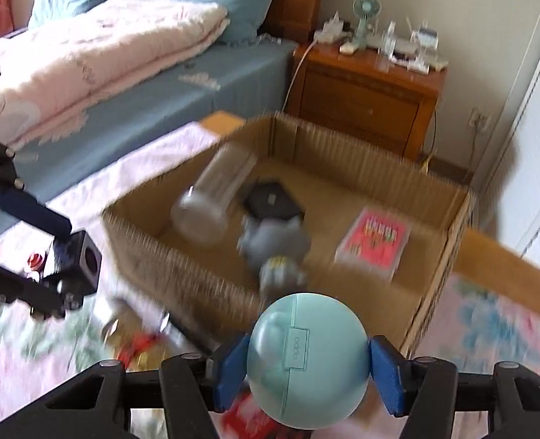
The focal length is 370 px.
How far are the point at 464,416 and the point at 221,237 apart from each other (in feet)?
0.873

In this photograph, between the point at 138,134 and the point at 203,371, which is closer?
the point at 203,371

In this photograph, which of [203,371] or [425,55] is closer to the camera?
[203,371]

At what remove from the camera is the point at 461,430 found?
22.8 centimetres

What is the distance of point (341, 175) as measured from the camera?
0.431m

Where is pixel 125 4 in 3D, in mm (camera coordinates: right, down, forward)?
(-531, -774, 1113)

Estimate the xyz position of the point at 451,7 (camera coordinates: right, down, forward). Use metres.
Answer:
(0.639, -0.812, 1.117)

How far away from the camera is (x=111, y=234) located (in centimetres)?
28.5

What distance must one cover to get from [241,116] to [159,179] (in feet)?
2.449

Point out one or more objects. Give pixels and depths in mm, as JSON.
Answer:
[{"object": "wooden nightstand", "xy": [367, 93], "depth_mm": 1091}, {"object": "pale mint-green egg-shaped plastic case", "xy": [305, 360], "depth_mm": 111}, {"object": "small green fan", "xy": [365, 17], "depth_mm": 1147}]

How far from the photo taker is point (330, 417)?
0.109m

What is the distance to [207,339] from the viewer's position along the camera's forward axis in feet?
0.930

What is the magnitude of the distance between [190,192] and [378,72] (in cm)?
91.4

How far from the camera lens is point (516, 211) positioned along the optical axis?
913mm

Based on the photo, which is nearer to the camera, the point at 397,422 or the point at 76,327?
the point at 397,422

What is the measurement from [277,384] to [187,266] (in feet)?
0.481

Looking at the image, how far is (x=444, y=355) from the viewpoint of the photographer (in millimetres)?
283

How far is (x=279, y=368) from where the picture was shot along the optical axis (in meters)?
0.111
